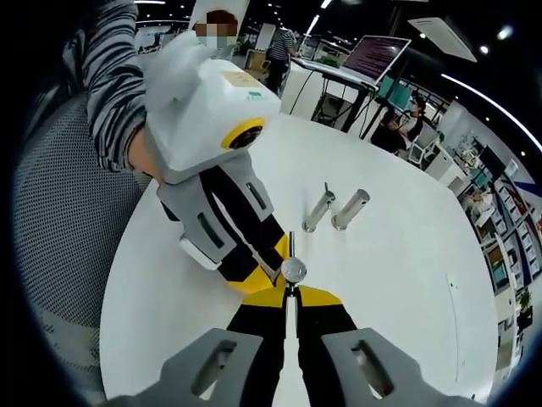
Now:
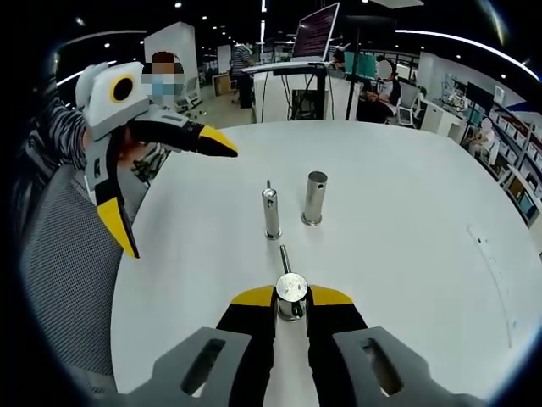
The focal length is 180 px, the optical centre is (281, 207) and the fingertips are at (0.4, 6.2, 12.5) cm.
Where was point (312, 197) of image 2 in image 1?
[351, 207]
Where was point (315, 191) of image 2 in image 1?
[356, 204]
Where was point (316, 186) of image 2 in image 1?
[360, 201]
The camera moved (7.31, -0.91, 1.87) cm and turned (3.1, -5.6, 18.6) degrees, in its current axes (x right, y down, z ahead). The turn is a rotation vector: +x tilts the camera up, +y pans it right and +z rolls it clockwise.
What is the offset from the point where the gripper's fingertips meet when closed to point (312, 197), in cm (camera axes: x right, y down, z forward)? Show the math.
Match in image 1: (351, 207)
Lens distortion: too large to triangulate
Depth ~ 18.5 cm
Right of the camera = (x - centre x) * depth / focal length = (312 - 281) * 18.5 / 180 = 3.2 cm
Down from the camera = (y - centre y) * depth / focal length = (197 - 207) * 18.5 / 180 = -1.0 cm
Offset = (right, down, depth) - fingertips = (3.2, -1.0, 18.5) - (0.4, 6.2, 12.5) = (2.8, -7.2, 6.0) cm
Between the fingers? no
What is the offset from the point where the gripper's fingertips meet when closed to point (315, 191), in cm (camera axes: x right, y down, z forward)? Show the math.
Match in image 1: (356, 204)
Lens distortion: too large to triangulate
Depth ~ 17.8 cm
Right of the camera = (x - centre x) * depth / focal length = (315 - 281) * 17.8 / 180 = 3.4 cm
Down from the camera = (y - centre y) * depth / focal length = (191 - 207) * 17.8 / 180 = -1.6 cm
Offset = (right, down, depth) - fingertips = (3.4, -1.6, 17.8) - (0.4, 6.2, 12.5) = (3.0, -7.8, 5.3) cm
Between the fingers? no
